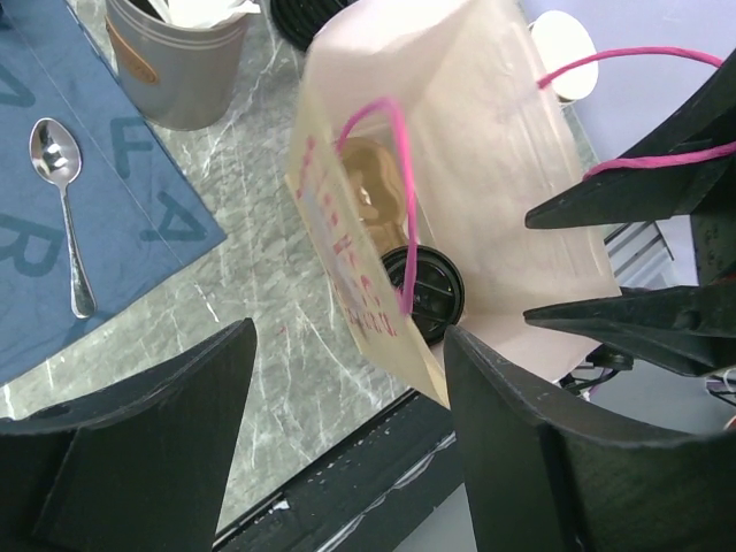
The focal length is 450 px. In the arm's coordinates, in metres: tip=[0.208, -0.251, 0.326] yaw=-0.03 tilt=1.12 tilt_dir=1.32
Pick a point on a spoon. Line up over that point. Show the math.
Spoon: pixel (54, 150)
Where the gripper would land: (222, 351)
Error right in the image ≈ -0.154 m
Error up in the image ≈ 0.166 m
Image right, in the arm's axes = (cos(yaw), sin(yaw)) = (cos(-0.03), sin(-0.03)) = (1.000, -0.030)
Image up, in the arm's axes = (-sin(yaw), cos(yaw)) = (0.030, 1.000)
Move = error right · image right + error up · image up = -0.154 · (1.000, -0.030) + 0.166 · (0.030, 1.000) = (-0.149, 0.171) m
New position = tip + move = (0.208, -0.251) + (-0.149, 0.171) = (0.059, -0.080) m
Distance to move = √((-0.149)² + 0.171²) = 0.227 m
Lined up before the move (within 0.02 m)? 0.227 ≥ 0.02, so no
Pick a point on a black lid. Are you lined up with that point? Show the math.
Black lid: pixel (438, 290)
Where the gripper would land: (222, 351)
Error right in the image ≈ 0.158 m
Error up in the image ≈ 0.054 m
Image right, in the arm's axes = (cos(yaw), sin(yaw)) = (cos(-0.03), sin(-0.03)) = (1.000, -0.030)
Image up, in the arm's axes = (-sin(yaw), cos(yaw)) = (0.030, 1.000)
Move = error right · image right + error up · image up = 0.158 · (1.000, -0.030) + 0.054 · (0.030, 1.000) = (0.160, 0.049) m
New position = tip + move = (0.208, -0.251) + (0.160, 0.049) = (0.368, -0.202) m
Distance to move = √(0.160² + 0.049²) = 0.167 m
Lined up (within 0.02 m)? 0.167 ≥ 0.02, so no
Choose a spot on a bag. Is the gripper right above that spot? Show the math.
Bag: pixel (458, 63)
Where the gripper would land: (222, 351)
Error right in the image ≈ 0.114 m
Error up in the image ≈ 0.197 m
Image right, in the arm's axes = (cos(yaw), sin(yaw)) = (cos(-0.03), sin(-0.03)) = (1.000, -0.030)
Image up, in the arm's axes = (-sin(yaw), cos(yaw)) = (0.030, 1.000)
Move = error right · image right + error up · image up = 0.114 · (1.000, -0.030) + 0.197 · (0.030, 1.000) = (0.120, 0.194) m
New position = tip + move = (0.208, -0.251) + (0.120, 0.194) = (0.328, -0.057) m
Distance to move = √(0.120² + 0.194²) = 0.228 m
Lined up (within 0.02 m)? 0.228 ≥ 0.02, so no
